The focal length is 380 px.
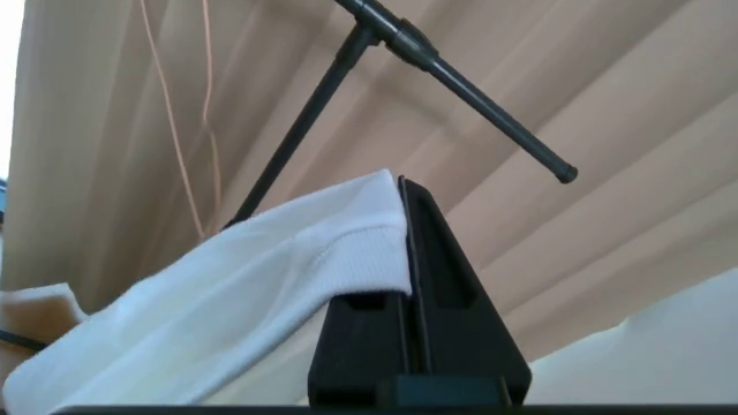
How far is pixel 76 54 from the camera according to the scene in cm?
63.1

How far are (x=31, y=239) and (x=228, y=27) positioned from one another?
79.3 cm

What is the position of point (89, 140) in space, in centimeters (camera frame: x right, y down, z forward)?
(-57.7, -14.4, 76.6)

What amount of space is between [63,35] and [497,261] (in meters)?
0.935

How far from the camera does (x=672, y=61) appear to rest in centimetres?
55.2

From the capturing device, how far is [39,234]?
92.1 centimetres

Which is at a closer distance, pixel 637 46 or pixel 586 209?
pixel 637 46

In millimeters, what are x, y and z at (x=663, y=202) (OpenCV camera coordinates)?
(576, -14, 722)

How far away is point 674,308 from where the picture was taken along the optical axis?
0.894 m

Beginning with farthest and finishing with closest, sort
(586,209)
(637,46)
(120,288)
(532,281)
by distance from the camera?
(120,288), (532,281), (586,209), (637,46)

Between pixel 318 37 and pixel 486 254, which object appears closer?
pixel 318 37

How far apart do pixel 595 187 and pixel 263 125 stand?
2.088 feet

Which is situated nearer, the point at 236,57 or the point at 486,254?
the point at 236,57

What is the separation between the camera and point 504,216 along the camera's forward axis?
30.42 inches

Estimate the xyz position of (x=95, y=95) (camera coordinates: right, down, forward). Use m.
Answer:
(-0.515, -0.216, 0.697)

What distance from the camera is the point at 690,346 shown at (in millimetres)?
835

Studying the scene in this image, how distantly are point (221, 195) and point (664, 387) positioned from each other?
3.534ft

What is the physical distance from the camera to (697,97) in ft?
1.942

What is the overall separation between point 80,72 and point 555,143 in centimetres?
84.8

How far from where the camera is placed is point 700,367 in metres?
0.806

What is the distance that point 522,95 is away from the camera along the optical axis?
2.026 ft

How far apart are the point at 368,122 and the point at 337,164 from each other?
0.374 ft

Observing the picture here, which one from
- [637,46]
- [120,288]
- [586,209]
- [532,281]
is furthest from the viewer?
[120,288]
